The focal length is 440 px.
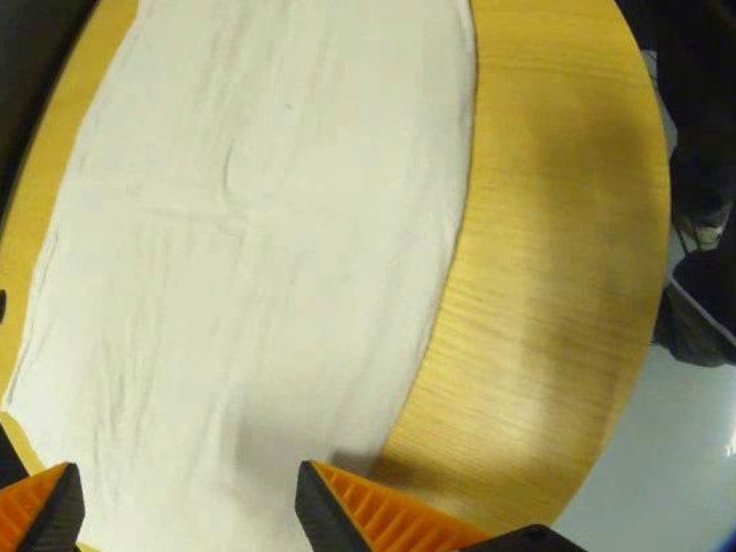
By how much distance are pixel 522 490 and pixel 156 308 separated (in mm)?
211

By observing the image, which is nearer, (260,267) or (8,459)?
(260,267)

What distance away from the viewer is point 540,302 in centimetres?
13.6

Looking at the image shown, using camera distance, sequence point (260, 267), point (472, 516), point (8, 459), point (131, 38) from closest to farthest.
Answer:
point (472, 516) → point (260, 267) → point (131, 38) → point (8, 459)

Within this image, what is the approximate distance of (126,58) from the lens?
0.34 metres

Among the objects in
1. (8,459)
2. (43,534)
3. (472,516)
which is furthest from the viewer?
(8,459)

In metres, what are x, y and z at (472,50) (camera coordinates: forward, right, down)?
(0.160, 0.057, -0.107)

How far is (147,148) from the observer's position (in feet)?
0.87

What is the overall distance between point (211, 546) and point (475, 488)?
0.442 ft

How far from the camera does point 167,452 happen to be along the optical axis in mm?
189

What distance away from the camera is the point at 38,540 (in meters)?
0.06

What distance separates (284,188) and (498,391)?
0.14 m

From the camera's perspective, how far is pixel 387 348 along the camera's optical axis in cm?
15.7

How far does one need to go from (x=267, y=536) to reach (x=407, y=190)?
0.18 meters

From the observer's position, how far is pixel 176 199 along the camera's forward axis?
23.3cm

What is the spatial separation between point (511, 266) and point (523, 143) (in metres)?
0.05

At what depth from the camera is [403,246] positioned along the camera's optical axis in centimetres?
16.3

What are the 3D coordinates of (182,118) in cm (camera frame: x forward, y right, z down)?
(25.2, -11.7, -12.5)

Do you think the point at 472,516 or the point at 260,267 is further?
the point at 260,267

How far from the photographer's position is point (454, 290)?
0.498 feet

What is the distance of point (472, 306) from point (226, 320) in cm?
11.5

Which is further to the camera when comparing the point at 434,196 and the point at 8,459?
the point at 8,459

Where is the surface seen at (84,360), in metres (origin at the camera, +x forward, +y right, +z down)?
(0.244, -0.194, 0.069)
